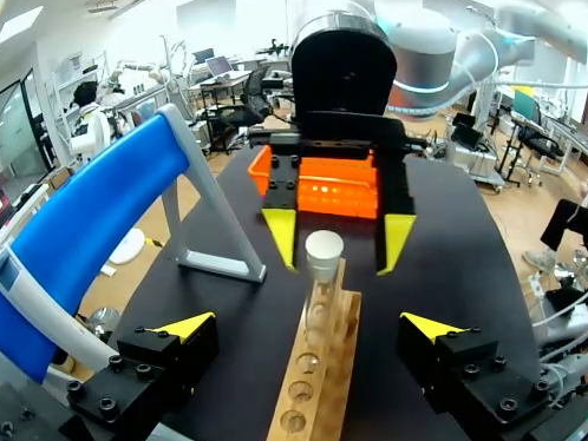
So how far away from us is the rack located at (312, 395) in this picture in meters? Return JSON.
Answer:
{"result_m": 0.18}
Report the depth value at point (283, 24). (Unit: meters) Return JSON.
Answer:
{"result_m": 3.86}
Okay, point (227, 53) versus point (181, 97): which one's closer to the camera? Return JSON.
Answer:
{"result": "point (181, 97)"}
please estimate depth for point (130, 251)
(Unit: meters) Return JSON.
Answer:
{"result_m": 1.46}
Which is further into the scene, point (385, 153) or point (180, 89)? Return JSON.
Answer:
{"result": "point (180, 89)"}
